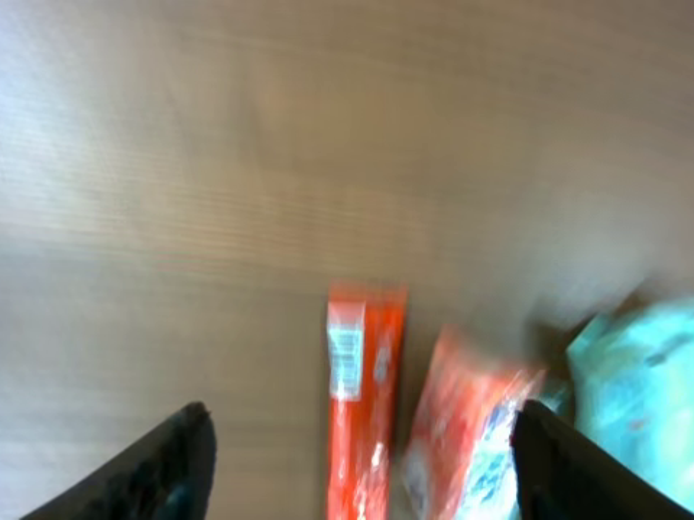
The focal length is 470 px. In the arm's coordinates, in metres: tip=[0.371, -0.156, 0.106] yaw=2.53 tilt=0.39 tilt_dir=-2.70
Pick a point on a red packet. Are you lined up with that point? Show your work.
Red packet: pixel (363, 309)
Where the gripper would land: (313, 306)
Error right in the picture ≈ 0.021 m
Error up in the picture ≈ -0.001 m
Picture right, in the arm's axes = (cos(yaw), sin(yaw)) = (cos(2.53), sin(2.53)) = (-0.819, 0.574)
Picture up, in the arm's axes = (-sin(yaw), cos(yaw)) = (-0.574, -0.819)
Move = error right × picture right + error up × picture up = 0.021 × (-0.819, 0.574) + (-0.001) × (-0.574, -0.819) = (-0.017, 0.013) m
Target = tip + move = (0.371, -0.156) + (-0.017, 0.013) = (0.354, -0.143) m
Distance to move = √((-0.017)² + 0.013²) = 0.021 m
Lined up (within 0.02 m)? 0.021 ≥ 0.02, so no
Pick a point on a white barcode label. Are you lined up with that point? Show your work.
White barcode label: pixel (344, 337)
Where the gripper would land: (313, 306)
Error right in the picture ≈ 0.013 m
Error up in the picture ≈ -0.013 m
Picture right, in the arm's axes = (cos(yaw), sin(yaw)) = (cos(2.53), sin(2.53)) = (-0.819, 0.574)
Picture up, in the arm's axes = (-sin(yaw), cos(yaw)) = (-0.574, -0.819)
Move = error right × picture right + error up × picture up = 0.013 × (-0.819, 0.574) + (-0.013) × (-0.574, -0.819) = (-0.003, 0.018) m
Target = tip + move = (0.371, -0.156) + (-0.003, 0.018) = (0.368, -0.138) m
Distance to move = √((-0.003)² + 0.018²) = 0.018 m
Lined up (within 0.02 m)? 0.018 < 0.02, so yes
